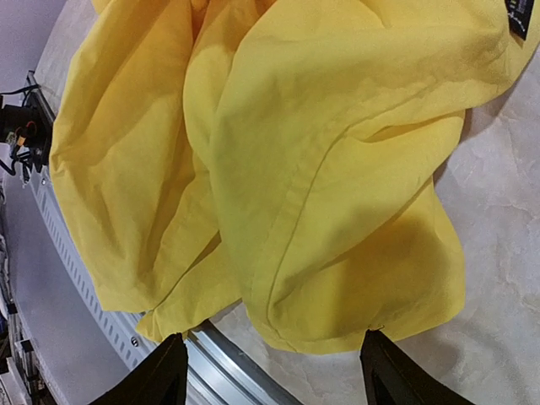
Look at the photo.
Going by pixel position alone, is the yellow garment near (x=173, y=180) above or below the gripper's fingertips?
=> In the photo, the yellow garment near (x=173, y=180) is above the gripper's fingertips.
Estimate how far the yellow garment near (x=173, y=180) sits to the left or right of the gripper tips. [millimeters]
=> Looks like 56 millimeters left.
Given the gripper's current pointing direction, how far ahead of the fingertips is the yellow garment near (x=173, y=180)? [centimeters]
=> Around 8.4 centimeters forward.
